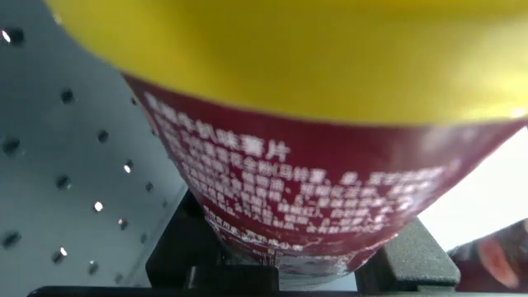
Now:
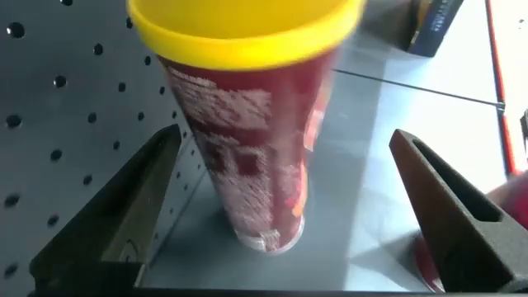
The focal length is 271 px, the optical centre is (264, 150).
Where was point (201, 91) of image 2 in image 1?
moved
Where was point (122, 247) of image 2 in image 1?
on the gripper
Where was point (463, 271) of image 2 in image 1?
on the gripper
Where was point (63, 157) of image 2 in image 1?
[68, 182]
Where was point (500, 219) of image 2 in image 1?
on the gripper
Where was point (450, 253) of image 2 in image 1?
on the gripper
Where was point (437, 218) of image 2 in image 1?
on the gripper
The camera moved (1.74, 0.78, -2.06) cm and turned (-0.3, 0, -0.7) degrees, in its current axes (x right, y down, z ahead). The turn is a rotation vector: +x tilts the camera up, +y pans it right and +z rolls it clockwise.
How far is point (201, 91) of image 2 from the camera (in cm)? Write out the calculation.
Match in image 1: it moved, so can't triangulate
Depth by eye: about 7.9 cm
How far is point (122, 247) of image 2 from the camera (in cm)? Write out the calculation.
Match in image 1: it moves with the camera, so can't triangulate
Depth by eye: about 7.4 cm
